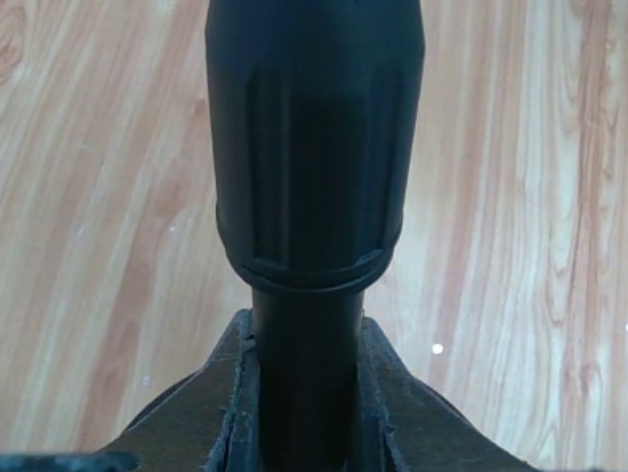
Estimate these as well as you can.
Measure the point at (3,309) to the point at (107,69), straight line. (Unit: centimetres) 12.5
Along the viewing direction, how far away is the point at (453,184), in centimetres? 33.8
I'd like the distance from the camera to the point at (10,258). (Unit: centimetres) 30.4
